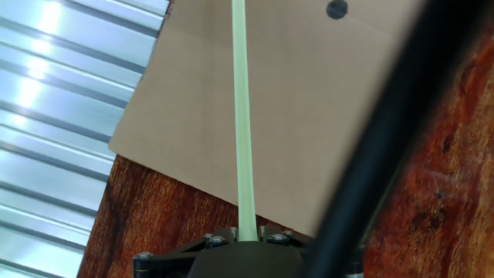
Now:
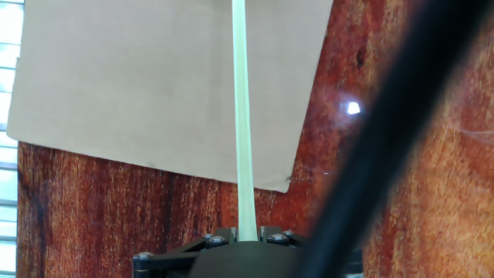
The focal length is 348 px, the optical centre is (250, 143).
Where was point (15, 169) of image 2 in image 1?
[106, 180]
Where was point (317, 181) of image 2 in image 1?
[386, 251]
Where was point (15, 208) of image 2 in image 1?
[94, 218]
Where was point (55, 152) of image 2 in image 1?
[148, 172]
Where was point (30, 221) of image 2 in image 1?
[104, 233]
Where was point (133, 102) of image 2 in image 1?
[234, 141]
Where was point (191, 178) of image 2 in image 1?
[268, 223]
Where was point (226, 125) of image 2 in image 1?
[314, 180]
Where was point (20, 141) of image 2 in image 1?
[118, 155]
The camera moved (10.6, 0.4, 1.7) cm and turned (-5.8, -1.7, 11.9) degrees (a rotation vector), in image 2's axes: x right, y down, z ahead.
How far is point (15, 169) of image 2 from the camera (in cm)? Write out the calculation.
Match in image 1: (106, 180)
Lens distortion: small
With the camera's turn undone = (106, 180) rotated by (5.8, 1.7, -11.9) degrees = (126, 172)
Parallax in x = 126 - 15 = 111 px
Pixels from centre = 126 - 250 = -124 px
Depth = (focal length · move right - pixels from centre · move ahead) / parallax = (348 · 10.6 - (-124) · 1.7) / 111 = (3688.8 - (-210.8)) / 111 = 3899.6 / 111 = 35.1 cm
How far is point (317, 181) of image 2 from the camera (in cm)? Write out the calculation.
Match in image 1: (386, 251)
Lens distortion: small
With the camera's turn undone = (386, 251) rotated by (5.8, 1.7, -11.9) degrees = (411, 184)
Parallax in x = 411 - 317 = 94 px
Pixels from centre = 411 - 250 = 161 px
Depth = (focal length · move right - pixels from centre · move ahead) / parallax = (348 · 10.6 - 161 · 1.7) / 94 = (3688.8 - 273.7) / 94 = 3415.1 / 94 = 36.3 cm
